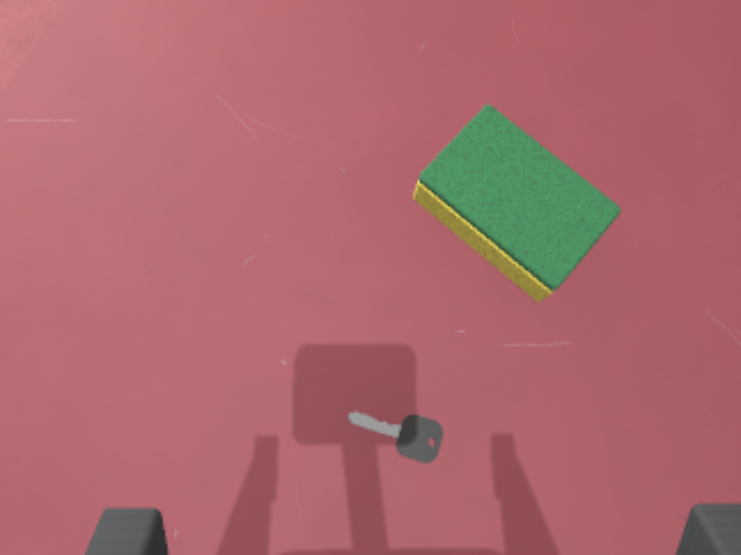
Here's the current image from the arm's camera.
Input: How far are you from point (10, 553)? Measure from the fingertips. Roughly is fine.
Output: Approx. 27 cm
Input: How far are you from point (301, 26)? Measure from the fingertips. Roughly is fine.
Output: Approx. 34 cm
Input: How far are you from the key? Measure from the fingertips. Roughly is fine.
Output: Approx. 21 cm
